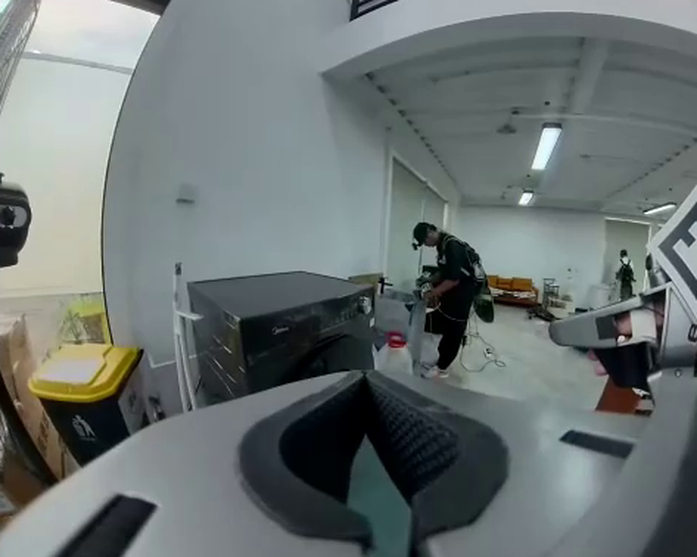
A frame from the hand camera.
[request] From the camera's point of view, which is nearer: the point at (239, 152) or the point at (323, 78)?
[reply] point at (239, 152)
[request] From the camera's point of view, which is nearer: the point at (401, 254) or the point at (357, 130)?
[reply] point at (357, 130)
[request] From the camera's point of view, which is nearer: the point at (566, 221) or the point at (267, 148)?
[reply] point at (267, 148)
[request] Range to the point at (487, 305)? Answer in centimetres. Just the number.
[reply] 196
